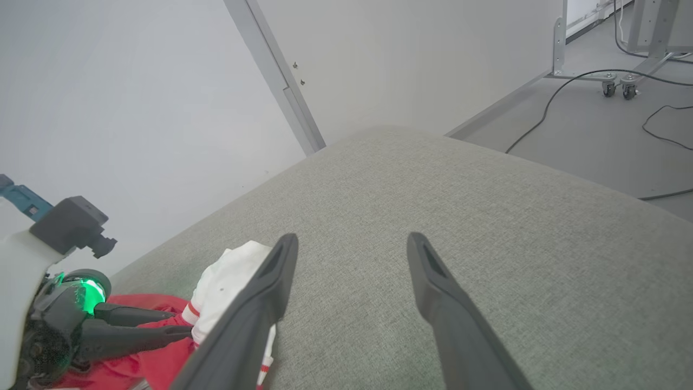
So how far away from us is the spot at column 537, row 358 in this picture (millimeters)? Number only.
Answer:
141
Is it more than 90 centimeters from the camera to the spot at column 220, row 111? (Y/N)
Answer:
N
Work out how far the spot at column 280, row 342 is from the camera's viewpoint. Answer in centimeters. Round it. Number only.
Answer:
21
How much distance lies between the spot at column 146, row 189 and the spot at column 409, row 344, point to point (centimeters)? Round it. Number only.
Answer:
58
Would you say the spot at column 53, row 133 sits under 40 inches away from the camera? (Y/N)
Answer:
Y
